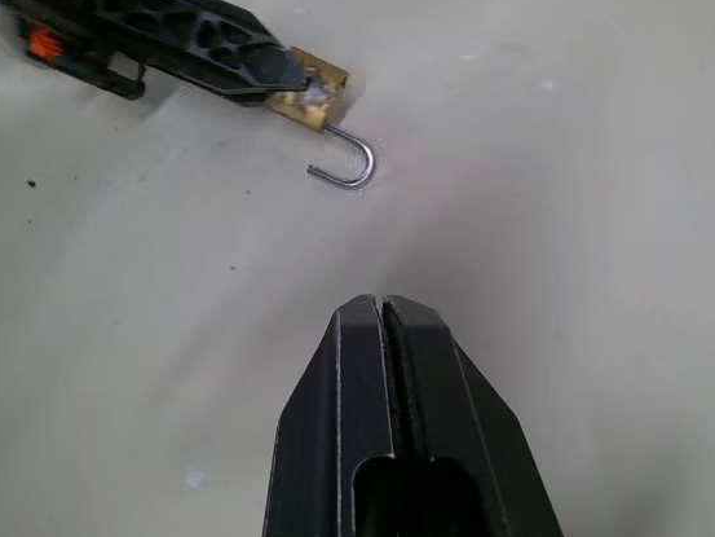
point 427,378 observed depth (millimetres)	68
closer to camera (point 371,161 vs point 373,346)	point 373,346
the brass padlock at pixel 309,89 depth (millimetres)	194
